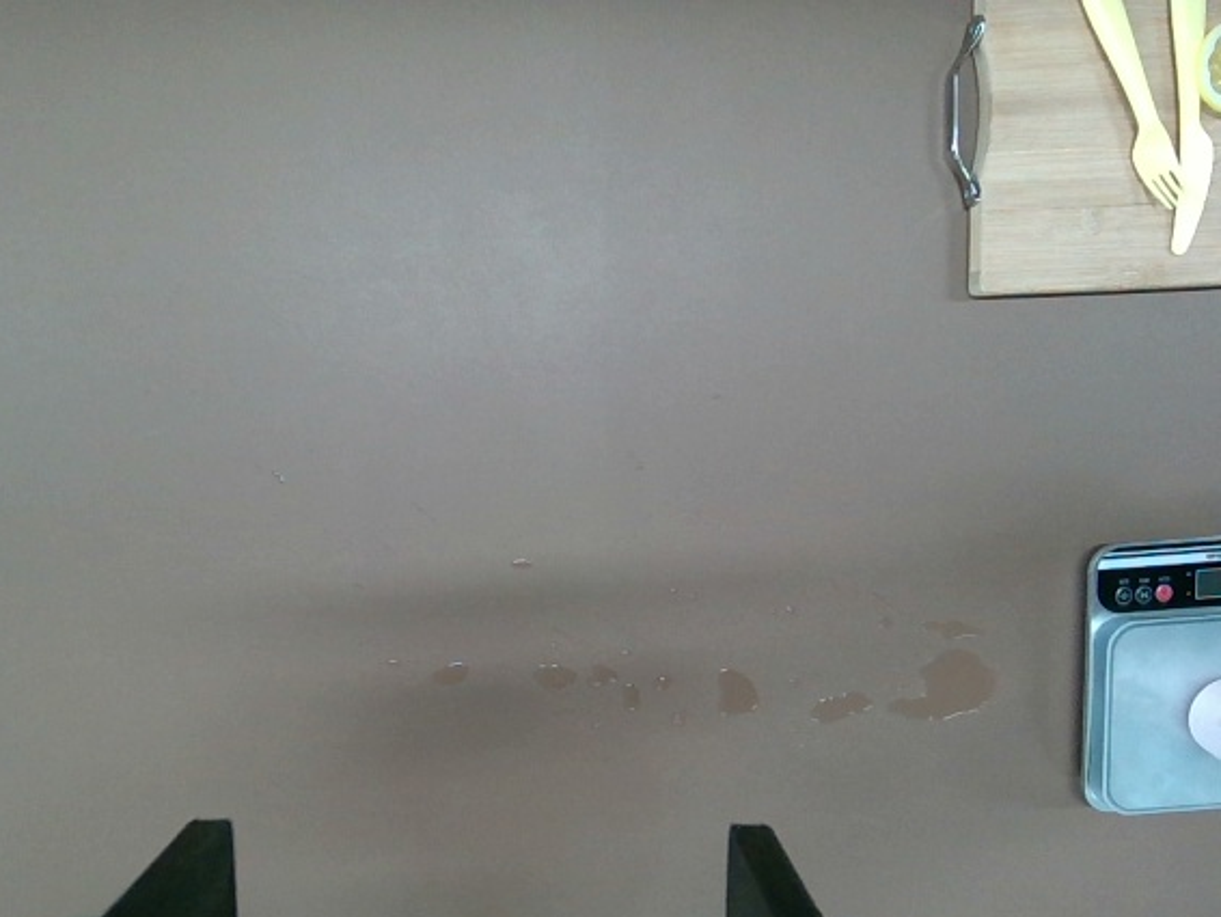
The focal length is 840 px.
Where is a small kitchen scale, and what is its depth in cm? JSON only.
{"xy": [1150, 706], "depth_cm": 58.7}
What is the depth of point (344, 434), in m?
0.581
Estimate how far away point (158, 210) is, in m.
0.555
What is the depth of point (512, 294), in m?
0.568
